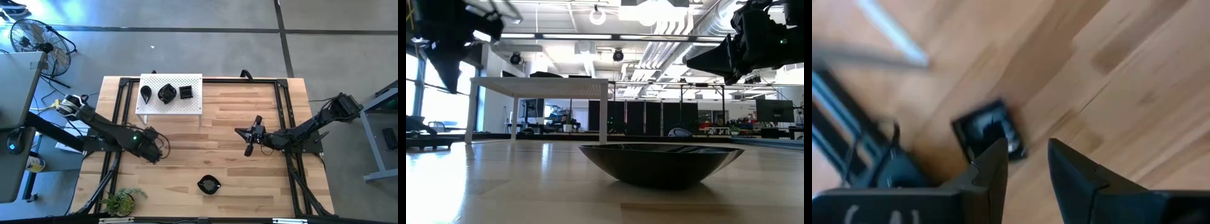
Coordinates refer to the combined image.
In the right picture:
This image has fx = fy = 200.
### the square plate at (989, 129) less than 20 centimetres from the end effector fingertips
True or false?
true

